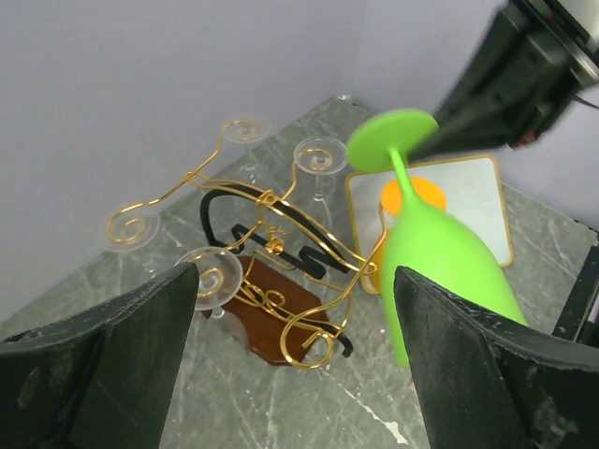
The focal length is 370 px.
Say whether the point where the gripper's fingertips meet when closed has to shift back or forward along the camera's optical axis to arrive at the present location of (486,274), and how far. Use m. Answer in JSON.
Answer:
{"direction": "forward", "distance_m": 0.073}

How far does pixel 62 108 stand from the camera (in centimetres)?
48.9

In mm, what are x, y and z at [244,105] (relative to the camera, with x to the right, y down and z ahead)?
(-112, -254, 763)

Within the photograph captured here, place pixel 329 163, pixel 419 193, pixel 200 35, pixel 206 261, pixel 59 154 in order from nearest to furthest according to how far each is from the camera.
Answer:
pixel 206 261
pixel 419 193
pixel 329 163
pixel 59 154
pixel 200 35

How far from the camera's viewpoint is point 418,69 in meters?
0.858

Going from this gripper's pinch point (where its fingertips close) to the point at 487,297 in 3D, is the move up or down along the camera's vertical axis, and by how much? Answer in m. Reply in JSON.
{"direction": "down", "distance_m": 0.023}

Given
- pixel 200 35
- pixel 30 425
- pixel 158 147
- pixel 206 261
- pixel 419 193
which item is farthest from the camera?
pixel 158 147

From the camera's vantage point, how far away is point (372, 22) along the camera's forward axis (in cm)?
86.8

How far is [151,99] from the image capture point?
0.585m

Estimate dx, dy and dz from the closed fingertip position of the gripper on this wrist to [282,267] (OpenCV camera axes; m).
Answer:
(-0.032, 0.055, 0.526)

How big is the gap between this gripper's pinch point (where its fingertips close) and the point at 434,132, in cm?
19.3

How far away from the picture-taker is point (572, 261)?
71.3cm

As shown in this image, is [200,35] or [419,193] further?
[200,35]

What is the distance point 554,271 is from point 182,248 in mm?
718

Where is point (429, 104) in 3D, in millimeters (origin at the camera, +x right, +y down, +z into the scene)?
(320, -301, 896)

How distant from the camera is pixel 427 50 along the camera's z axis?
81.7cm

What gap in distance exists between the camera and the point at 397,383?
1.858 feet

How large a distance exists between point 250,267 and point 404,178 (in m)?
0.428

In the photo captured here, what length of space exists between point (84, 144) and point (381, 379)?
0.576 metres

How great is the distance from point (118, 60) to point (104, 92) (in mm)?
49

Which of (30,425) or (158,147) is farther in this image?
(158,147)

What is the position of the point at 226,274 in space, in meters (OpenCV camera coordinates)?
(-0.072, 0.047, 0.362)

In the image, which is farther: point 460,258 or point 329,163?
point 329,163

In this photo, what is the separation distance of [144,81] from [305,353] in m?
0.493

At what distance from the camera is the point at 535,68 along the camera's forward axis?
8.64 inches

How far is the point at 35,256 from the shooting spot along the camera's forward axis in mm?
584

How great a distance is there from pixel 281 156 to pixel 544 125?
0.644 meters
